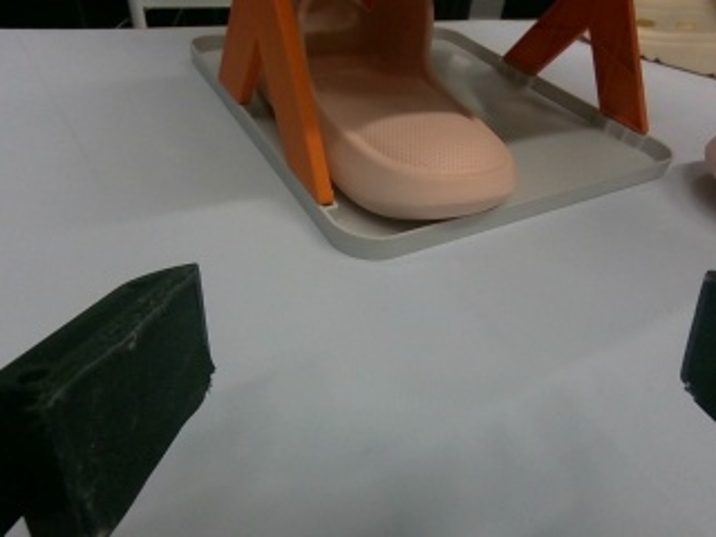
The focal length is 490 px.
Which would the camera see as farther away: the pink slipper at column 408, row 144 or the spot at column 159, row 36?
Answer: the spot at column 159, row 36
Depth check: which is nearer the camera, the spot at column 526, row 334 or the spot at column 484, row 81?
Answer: the spot at column 526, row 334
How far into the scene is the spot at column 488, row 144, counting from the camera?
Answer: about 0.23 m
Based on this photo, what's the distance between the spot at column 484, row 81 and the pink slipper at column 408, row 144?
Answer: about 0.20 m
